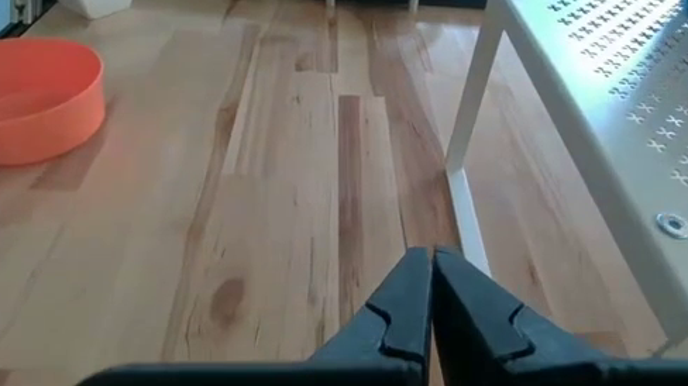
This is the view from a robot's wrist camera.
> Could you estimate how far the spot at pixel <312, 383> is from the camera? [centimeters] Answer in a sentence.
From the viewpoint of this photo, the spot at pixel <312, 383> is 3.5 cm away.
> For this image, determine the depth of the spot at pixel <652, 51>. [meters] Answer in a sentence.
The camera sees the spot at pixel <652, 51> at a depth of 0.193 m.
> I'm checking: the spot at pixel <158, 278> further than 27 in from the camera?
No
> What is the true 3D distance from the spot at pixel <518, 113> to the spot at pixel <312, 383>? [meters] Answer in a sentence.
The 3D distance between the spot at pixel <518, 113> and the spot at pixel <312, 383> comes to 0.431 m.
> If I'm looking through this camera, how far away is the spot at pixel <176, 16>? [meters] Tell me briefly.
The spot at pixel <176, 16> sits 0.531 m from the camera.
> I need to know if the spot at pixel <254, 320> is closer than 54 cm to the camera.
Yes
